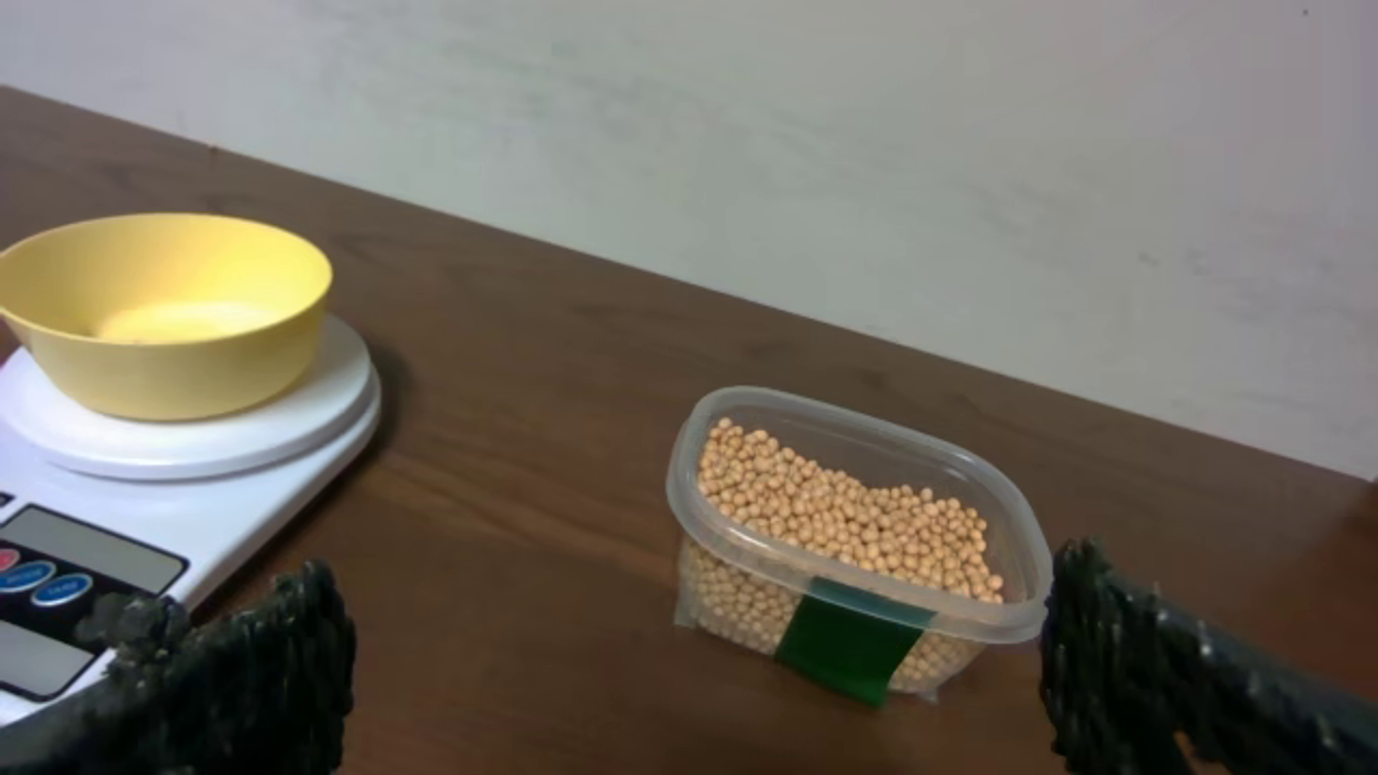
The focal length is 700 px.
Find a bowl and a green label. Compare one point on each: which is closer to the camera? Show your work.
Bowl: at (160, 302), depth ≈ 33.1 cm
Green label: at (845, 646), depth ≈ 27.6 cm
Depths: 27.6 < 33.1
Closer to the camera: green label
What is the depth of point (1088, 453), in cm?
50.5
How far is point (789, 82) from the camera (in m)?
0.52
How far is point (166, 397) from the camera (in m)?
0.26
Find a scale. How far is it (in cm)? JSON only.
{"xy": [145, 504], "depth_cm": 26.6}
